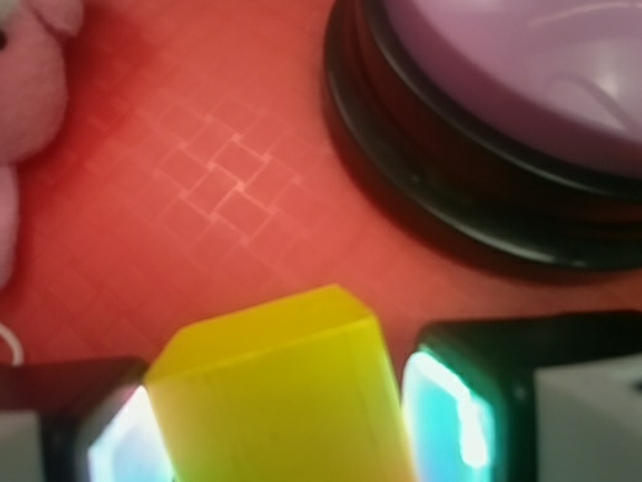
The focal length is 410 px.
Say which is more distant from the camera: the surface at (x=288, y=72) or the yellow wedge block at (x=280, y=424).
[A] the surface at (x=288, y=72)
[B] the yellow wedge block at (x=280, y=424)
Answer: A
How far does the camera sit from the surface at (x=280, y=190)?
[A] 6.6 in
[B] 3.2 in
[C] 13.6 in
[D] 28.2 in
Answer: B
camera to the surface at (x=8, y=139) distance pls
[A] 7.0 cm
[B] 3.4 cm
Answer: A
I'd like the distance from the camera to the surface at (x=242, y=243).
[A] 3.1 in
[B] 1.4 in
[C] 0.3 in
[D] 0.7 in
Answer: A
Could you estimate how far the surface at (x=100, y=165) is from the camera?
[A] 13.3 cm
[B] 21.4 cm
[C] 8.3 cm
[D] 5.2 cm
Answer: C
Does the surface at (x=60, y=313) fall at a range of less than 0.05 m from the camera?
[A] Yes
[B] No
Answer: B
